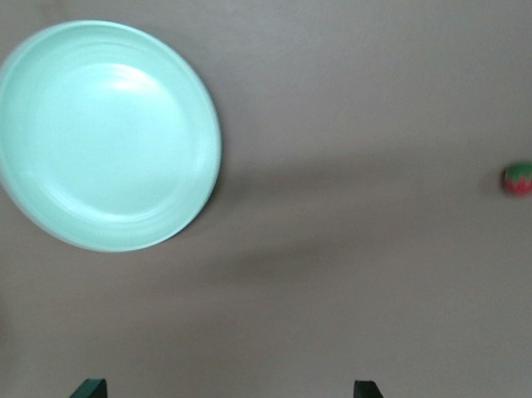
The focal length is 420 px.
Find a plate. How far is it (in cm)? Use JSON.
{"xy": [103, 137], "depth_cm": 38.0}
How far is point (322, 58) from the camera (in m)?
0.364
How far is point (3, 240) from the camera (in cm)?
41.6
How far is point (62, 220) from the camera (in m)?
0.392
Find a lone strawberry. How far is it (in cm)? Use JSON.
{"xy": [521, 178], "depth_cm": 37.8}
